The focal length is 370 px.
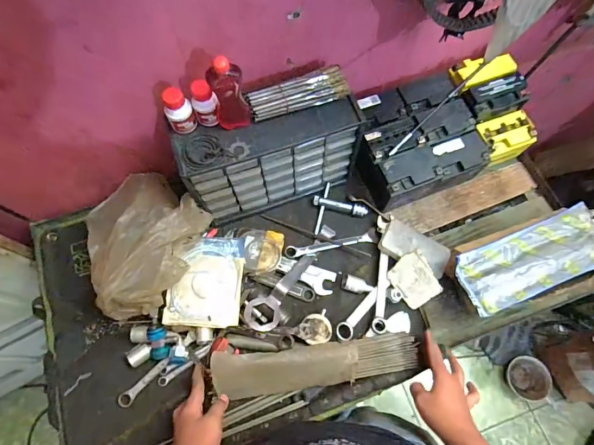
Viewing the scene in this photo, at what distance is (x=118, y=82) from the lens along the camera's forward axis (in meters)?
0.544

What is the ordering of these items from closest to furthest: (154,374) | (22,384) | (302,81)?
(302,81), (154,374), (22,384)

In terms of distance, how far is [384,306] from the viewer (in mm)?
657

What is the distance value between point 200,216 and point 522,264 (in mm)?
559

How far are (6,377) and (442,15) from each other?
4.970ft

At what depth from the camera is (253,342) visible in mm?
634

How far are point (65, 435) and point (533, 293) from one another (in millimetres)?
809

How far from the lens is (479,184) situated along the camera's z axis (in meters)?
0.760

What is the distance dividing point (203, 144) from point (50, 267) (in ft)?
1.367

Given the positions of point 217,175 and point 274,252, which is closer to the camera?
point 217,175

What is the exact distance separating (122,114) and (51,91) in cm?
10.8

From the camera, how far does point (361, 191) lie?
2.441ft

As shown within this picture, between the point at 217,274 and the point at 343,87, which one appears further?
the point at 217,274

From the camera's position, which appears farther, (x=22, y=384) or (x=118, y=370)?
(x=22, y=384)

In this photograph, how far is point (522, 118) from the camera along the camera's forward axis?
721 mm

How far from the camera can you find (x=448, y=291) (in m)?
0.687

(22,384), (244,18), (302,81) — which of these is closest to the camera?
(244,18)

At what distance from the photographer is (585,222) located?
25.68 inches

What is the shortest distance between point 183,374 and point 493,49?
0.667 metres

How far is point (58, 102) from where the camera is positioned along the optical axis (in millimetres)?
525

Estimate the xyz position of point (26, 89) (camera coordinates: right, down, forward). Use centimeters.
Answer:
(-35.5, -17.5, 47.9)

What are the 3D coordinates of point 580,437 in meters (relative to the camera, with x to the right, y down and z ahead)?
(0.945, 0.718, 1.219)

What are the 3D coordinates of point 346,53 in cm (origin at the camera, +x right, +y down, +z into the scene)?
(8.8, -29.8, 64.5)
